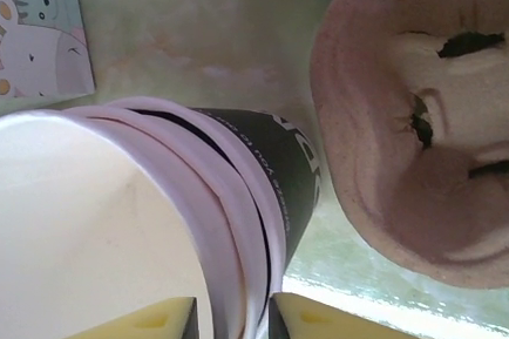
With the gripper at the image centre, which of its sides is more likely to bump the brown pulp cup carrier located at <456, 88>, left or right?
Right
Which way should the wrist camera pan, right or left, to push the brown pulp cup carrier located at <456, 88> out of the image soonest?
Left
